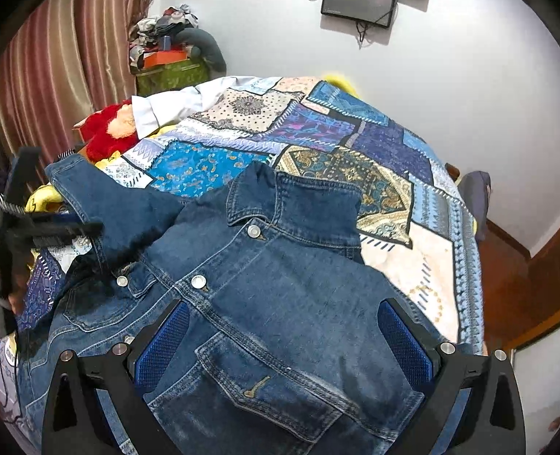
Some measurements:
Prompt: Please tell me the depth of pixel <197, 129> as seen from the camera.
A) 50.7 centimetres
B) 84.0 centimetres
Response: A) 50.7 centimetres

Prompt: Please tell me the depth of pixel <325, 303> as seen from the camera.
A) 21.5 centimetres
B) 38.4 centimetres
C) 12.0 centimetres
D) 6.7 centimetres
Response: A) 21.5 centimetres

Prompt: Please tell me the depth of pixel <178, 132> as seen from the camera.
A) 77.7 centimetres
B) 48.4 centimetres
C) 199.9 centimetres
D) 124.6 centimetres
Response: B) 48.4 centimetres

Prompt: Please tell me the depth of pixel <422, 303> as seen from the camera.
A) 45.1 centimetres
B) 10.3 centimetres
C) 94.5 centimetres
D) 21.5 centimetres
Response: D) 21.5 centimetres

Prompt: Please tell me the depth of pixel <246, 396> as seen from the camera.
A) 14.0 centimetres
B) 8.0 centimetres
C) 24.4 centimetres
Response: A) 14.0 centimetres

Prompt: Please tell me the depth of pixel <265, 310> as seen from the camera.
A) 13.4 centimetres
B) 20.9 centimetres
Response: B) 20.9 centimetres

